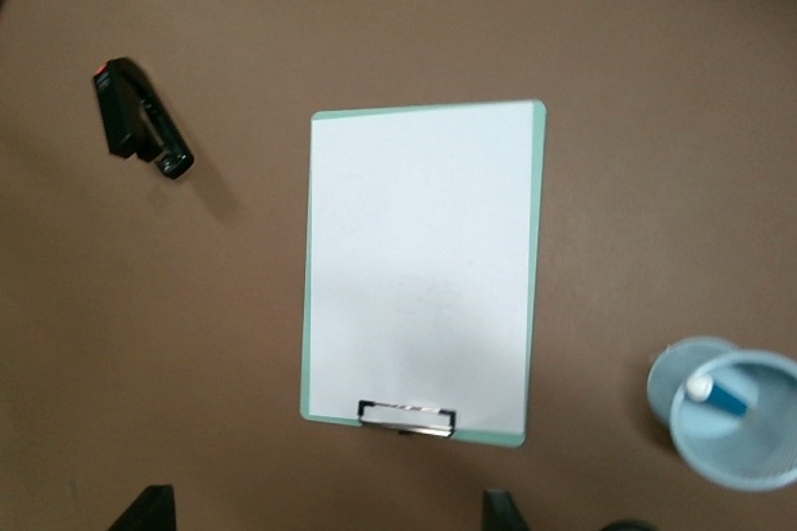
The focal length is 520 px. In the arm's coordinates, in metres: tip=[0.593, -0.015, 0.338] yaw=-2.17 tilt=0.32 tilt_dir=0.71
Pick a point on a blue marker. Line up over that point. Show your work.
Blue marker: pixel (703, 389)
Where the gripper would land: (462, 362)
Error right in the picture: about 0.166 m
Error up in the picture: about 0.002 m
Picture right, in the arm's axes = (cos(yaw), sin(yaw)) = (cos(-2.17), sin(-2.17)) = (-0.564, -0.826)
Picture up, in the arm's axes = (-sin(yaw), cos(yaw)) = (0.826, -0.564)
Move = error right * picture right + error up * picture up = 0.166 * (-0.564, -0.826) + 0.002 * (0.826, -0.564) = (-0.092, -0.138) m
New position = tip + move = (0.593, -0.015) + (-0.092, -0.138) = (0.501, -0.153) m
Length of the move = sqrt((-0.092)^2 + (-0.138)^2) = 0.166 m
Lined up already (within 0.02 m)? 0.166 >= 0.02, so no
